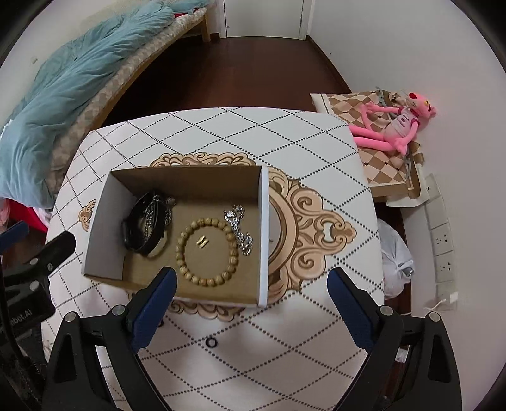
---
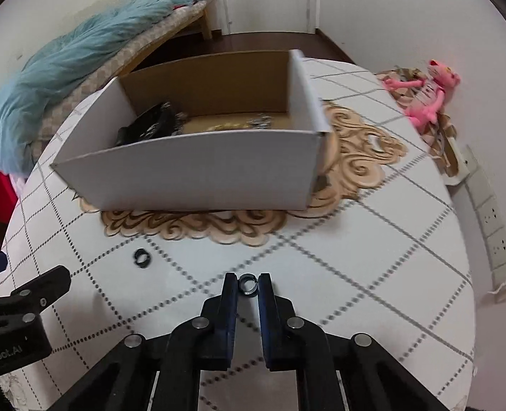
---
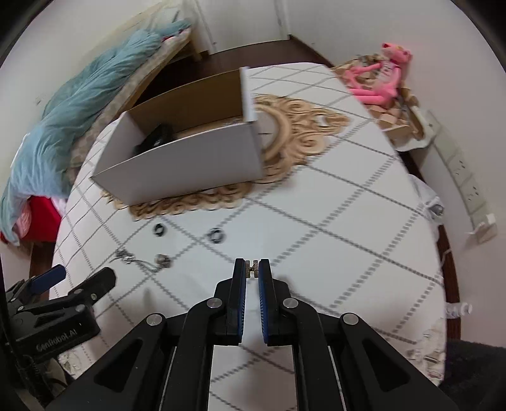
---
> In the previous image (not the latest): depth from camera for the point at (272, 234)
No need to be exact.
Roughly 15 centimetres.
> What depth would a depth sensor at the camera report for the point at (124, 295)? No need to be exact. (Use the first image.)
Approximately 19 centimetres.
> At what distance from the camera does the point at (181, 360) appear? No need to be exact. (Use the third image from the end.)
Roughly 17 centimetres.
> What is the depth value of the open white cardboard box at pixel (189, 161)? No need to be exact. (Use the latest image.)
I'd say 16 centimetres.
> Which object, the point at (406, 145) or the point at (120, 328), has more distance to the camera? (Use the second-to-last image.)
My answer is the point at (406, 145).
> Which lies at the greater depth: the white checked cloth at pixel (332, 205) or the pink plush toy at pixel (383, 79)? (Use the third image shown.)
The farther one is the pink plush toy.
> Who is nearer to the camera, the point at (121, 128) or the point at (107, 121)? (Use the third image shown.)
Looks like the point at (121, 128).
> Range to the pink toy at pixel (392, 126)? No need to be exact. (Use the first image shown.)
The pink toy at pixel (392, 126) sits about 49 centimetres away.
